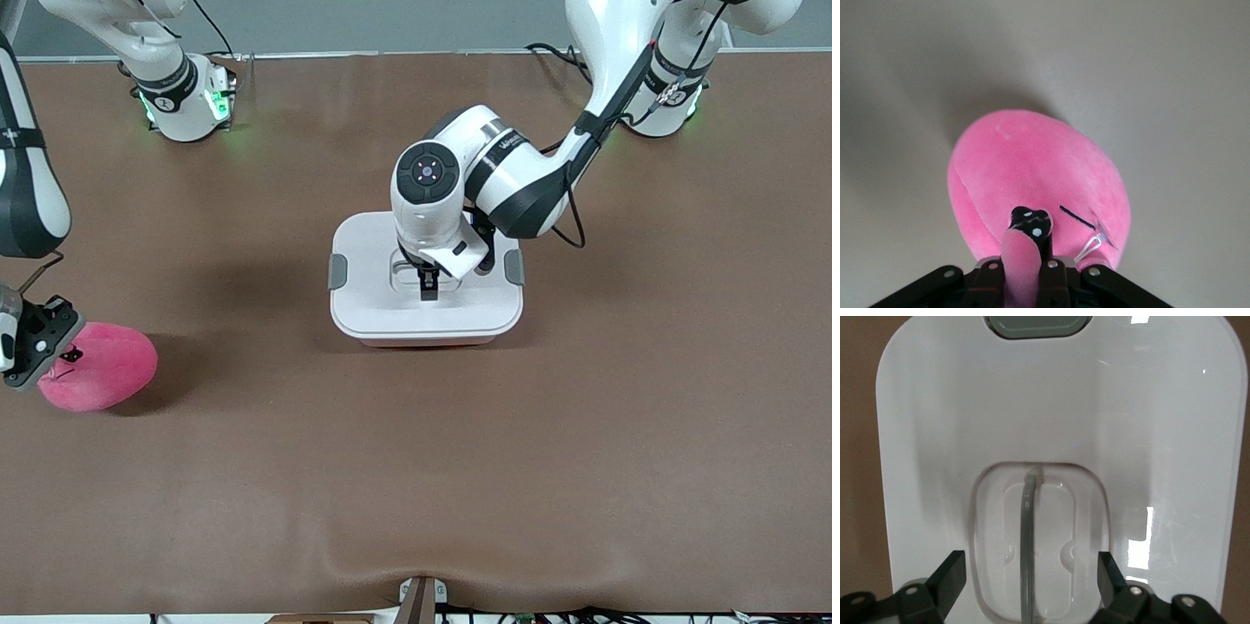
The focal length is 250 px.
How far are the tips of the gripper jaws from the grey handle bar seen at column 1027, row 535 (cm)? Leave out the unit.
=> 2.1
